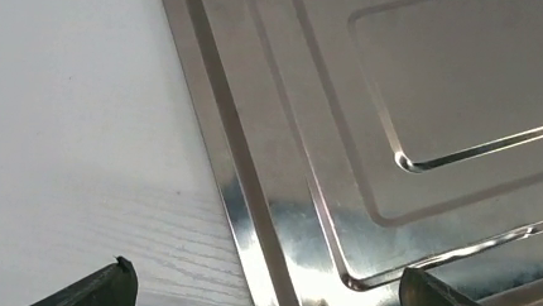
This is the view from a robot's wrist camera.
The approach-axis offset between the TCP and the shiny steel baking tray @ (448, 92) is 0.123m.
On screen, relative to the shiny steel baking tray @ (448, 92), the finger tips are lower.
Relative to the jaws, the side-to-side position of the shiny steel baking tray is 0.086m to the right.
